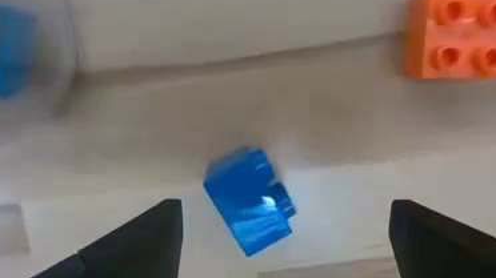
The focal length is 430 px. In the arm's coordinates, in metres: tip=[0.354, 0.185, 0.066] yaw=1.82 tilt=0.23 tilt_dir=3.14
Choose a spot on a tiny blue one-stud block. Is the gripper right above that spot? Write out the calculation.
Tiny blue one-stud block: pixel (247, 190)
Where the gripper would land: (270, 178)
Gap right in the image ≈ -0.009 m
Gap up in the image ≈ -0.005 m
Image right, in the arm's axes = (cos(yaw), sin(yaw)) = (cos(1.82), sin(1.82)) = (-0.247, 0.969)
Image up, in the arm's axes = (-sin(yaw), cos(yaw)) = (-0.969, -0.247)
Move = gap right × image right + gap up × image up = -0.009 × (-0.247, 0.969) + (-0.005) × (-0.969, -0.247) = (0.007, -0.007) m
Target = tip + move = (0.354, 0.185) + (0.007, -0.007) = (0.361, 0.178) m
Distance to move = √(0.007² + (-0.007)²) = 0.010 m
Lined up (within 0.02 m)? 0.010 < 0.02, so yes
